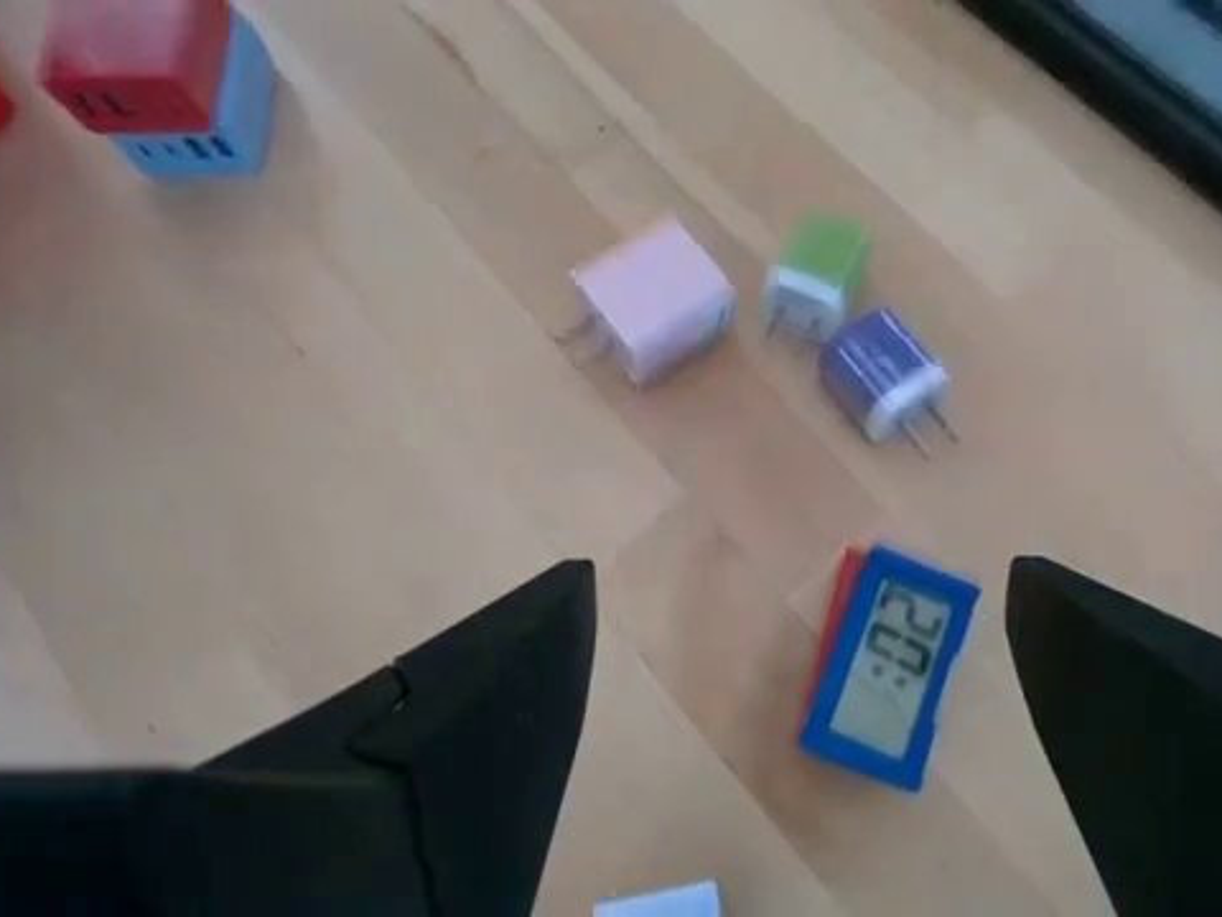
Quick one: tapping the red block located at (136,52) to move it nearer the blue clock. right or left side, as seen in the image?
=> left
Which way must the camera pan, left or right, for the red block located at (136,52) to arrive at the middle of the frame?
=> left
With x growing to the right, is centre_x minus the blue clock's x greater than zero?
=> no
